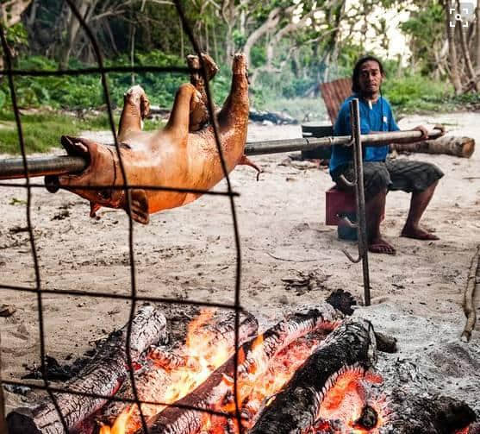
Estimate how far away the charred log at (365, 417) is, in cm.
251.4
